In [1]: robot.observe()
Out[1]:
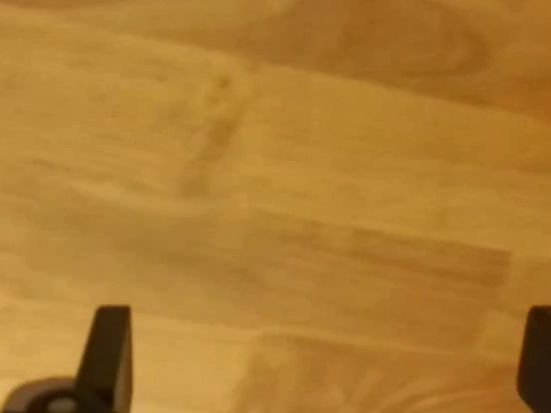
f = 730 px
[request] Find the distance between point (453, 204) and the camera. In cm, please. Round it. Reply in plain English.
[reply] Maybe 40 centimeters.
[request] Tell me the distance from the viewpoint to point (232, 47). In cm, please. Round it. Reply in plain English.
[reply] That's 34 centimeters.
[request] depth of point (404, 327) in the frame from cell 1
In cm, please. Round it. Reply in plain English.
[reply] I'd estimate 43 centimeters.
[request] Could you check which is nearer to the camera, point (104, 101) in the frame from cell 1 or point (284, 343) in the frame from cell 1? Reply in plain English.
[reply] Point (104, 101) in the frame from cell 1.
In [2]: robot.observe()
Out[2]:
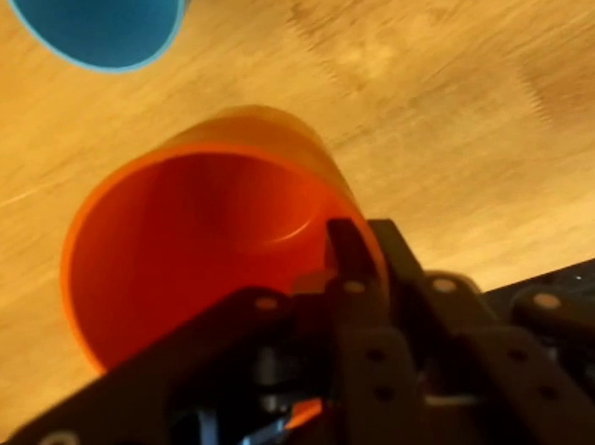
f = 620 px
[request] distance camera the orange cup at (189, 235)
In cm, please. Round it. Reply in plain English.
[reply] The camera is 22 centimeters from the orange cup at (189, 235).
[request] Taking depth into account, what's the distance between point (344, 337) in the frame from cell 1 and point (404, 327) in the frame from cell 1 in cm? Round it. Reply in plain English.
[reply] About 4 centimeters, straight-line.
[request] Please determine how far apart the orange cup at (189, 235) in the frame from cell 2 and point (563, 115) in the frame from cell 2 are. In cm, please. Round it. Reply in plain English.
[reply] About 22 centimeters apart.
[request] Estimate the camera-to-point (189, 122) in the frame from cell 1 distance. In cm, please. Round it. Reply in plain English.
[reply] Estimated at 35 centimeters.
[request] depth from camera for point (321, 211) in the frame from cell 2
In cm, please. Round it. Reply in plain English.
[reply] 23 centimeters or so.
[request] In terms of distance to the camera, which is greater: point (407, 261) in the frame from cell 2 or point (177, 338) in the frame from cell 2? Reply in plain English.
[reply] The more distant is point (407, 261) in the frame from cell 2.
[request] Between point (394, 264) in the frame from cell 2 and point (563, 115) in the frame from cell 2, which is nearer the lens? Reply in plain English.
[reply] Point (394, 264) in the frame from cell 2 is nearer the lens.
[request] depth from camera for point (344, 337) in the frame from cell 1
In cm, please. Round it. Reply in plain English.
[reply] It's roughly 43 centimeters from the lens.
